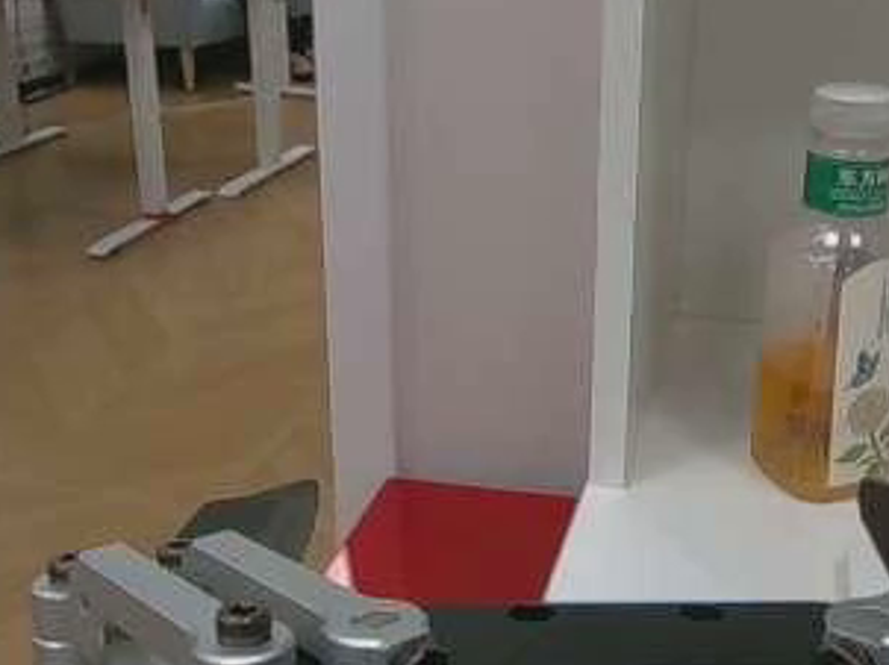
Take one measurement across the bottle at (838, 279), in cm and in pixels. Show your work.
True size ~ 20.4 cm
Opposite edges: (814, 500), (861, 85)
Size in the image = sqrt((861 - 814)**2 + (500 - 85)**2) = 418 px
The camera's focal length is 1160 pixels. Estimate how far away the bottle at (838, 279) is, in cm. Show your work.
Distance from the camera = focal length * true size / size in the image = 1160 * 20.4 / 418 = 56.6 cm
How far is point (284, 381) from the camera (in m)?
2.375
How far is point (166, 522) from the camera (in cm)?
185.7
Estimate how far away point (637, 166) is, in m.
0.532
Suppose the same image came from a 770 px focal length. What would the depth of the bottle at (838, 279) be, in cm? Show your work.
Distance from the camera = focal length * true size / size in the image = 770 * 20.4 / 418 = 37.6 cm
